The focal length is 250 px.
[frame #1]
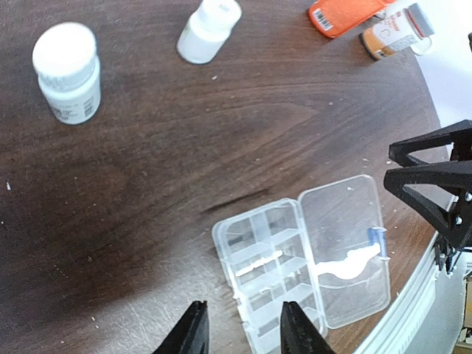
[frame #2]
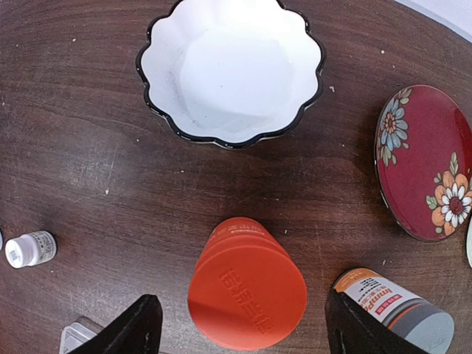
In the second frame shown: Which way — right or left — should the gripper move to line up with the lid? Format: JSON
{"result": "right"}
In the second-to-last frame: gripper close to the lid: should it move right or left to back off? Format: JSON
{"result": "right"}
